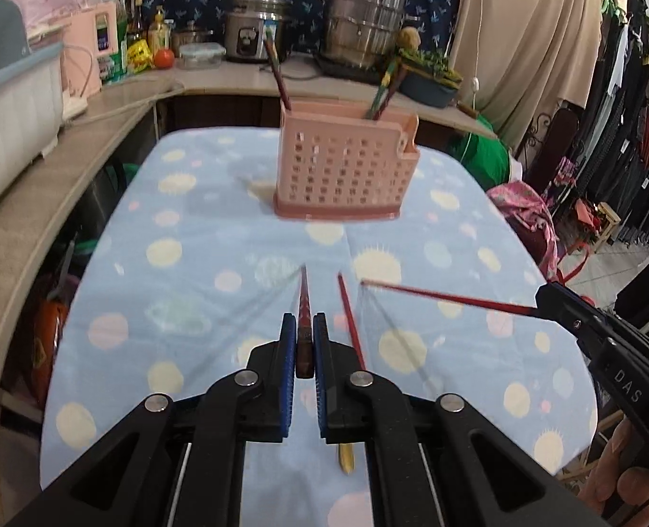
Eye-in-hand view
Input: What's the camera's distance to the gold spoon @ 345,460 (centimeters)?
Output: The depth is 20.4 cm.
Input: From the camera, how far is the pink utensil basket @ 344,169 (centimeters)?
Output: Looks like 34.2 cm.
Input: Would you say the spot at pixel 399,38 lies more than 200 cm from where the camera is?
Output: No.
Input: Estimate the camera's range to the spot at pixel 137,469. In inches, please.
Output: Approximately 1.6 in.
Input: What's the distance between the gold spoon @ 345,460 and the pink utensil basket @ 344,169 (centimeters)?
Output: It comes to 31.0 cm.
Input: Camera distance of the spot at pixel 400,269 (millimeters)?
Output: About 358 mm from the camera.
